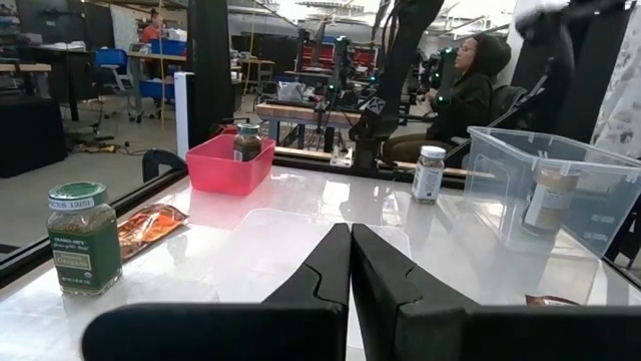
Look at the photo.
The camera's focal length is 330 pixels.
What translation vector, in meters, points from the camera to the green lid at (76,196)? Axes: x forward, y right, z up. (0.290, -0.223, -0.011)
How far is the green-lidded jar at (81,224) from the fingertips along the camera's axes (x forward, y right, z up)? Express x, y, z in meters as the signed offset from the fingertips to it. (0.188, -0.233, -0.019)
